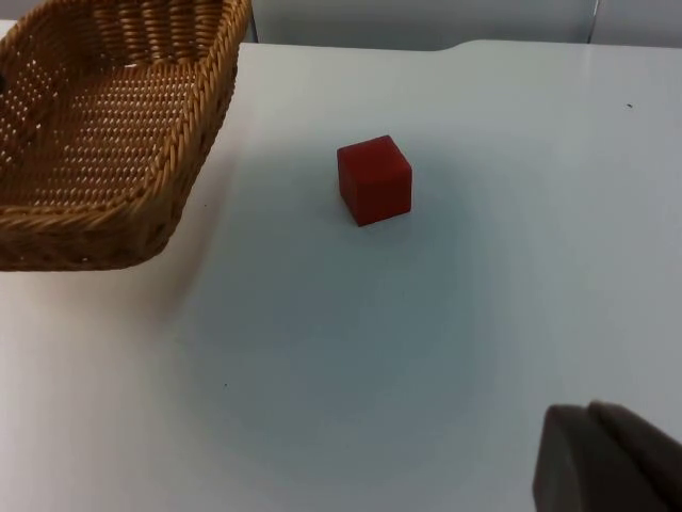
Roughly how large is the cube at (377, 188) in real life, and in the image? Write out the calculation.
Physical size ~ 6.8 cm
Edges: (364, 142), (386, 219)
Size in pixels = sqrt((386 - 364)**2 + (219 - 142)**2) = 80 px
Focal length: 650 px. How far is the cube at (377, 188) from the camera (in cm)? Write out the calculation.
Depth = focal length * physical size / size in pixels = 650 * 6.8 / 80 = 55.2 cm
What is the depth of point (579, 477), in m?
0.095
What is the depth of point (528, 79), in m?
0.691
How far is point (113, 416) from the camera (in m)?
0.449
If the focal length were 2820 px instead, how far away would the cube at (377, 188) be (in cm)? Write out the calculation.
Depth = focal length * physical size / size in pixels = 2820 * 6.8 / 80 = 239.7 cm
